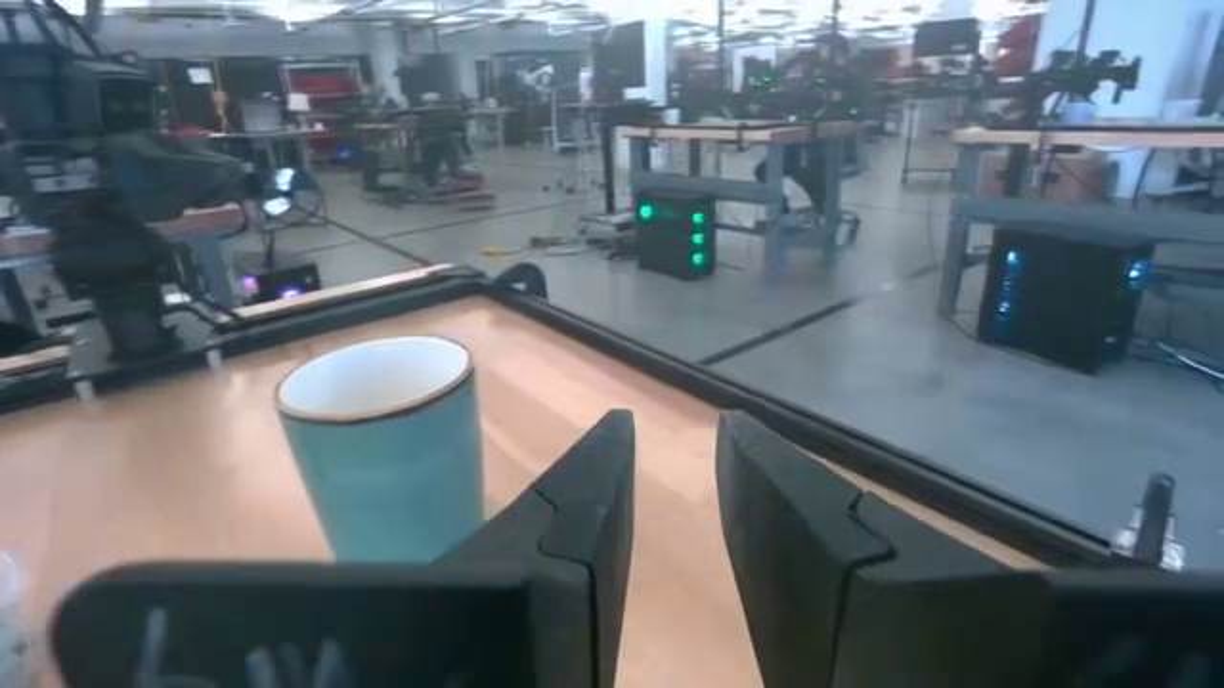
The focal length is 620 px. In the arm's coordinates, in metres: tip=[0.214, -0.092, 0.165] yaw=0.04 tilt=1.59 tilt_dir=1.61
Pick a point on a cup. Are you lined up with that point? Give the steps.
Cup: at (375, 402)
Going straight down, the gripper lands: below the image
Gap right in the image ≈ -0.120 m
Gap up in the image ≈ 0.153 m
Image right, in the arm's axes = (cos(yaw), sin(yaw)) = (cos(0.04), sin(0.04)) = (0.999, 0.040)
Image up, in the arm's axes = (-sin(yaw), cos(yaw)) = (-0.040, 0.999)
Move = gap right × image right + gap up × image up = -0.120 × (0.999, 0.040) + 0.153 × (-0.040, 0.999) = (-0.126, 0.148) m
New position = tip + move = (0.214, -0.092) + (-0.126, 0.148) = (0.088, 0.056) m
Distance to move = √((-0.126)² + 0.148²) = 0.194 m
Lined up (within 0.02 m)? 0.194 ≥ 0.02, so no
